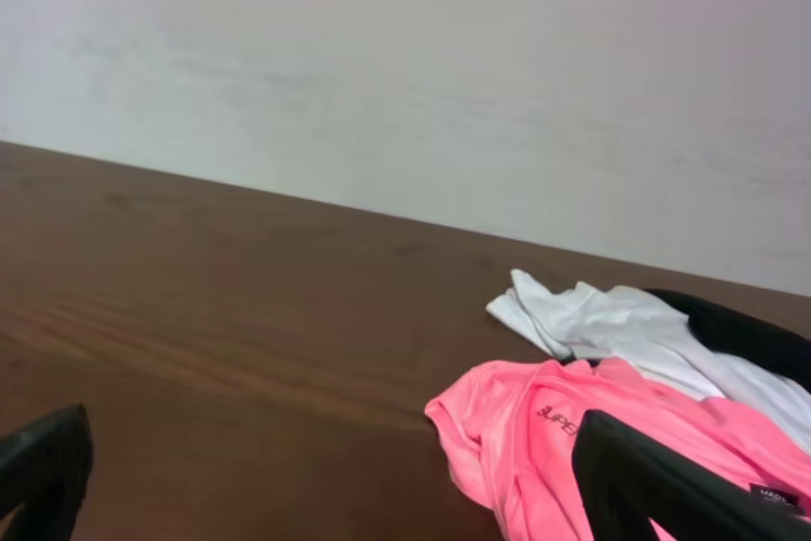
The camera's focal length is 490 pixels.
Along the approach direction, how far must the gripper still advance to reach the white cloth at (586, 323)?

roughly 28.9 cm

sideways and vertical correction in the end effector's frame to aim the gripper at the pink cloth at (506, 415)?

10.3 cm right, 13.0 cm down

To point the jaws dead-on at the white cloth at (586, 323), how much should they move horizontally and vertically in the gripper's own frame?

21.5 cm right, 14.5 cm down

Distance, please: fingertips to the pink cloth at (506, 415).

roughly 22.9 cm

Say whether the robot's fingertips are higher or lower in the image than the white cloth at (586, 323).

lower

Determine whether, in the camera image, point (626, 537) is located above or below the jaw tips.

below

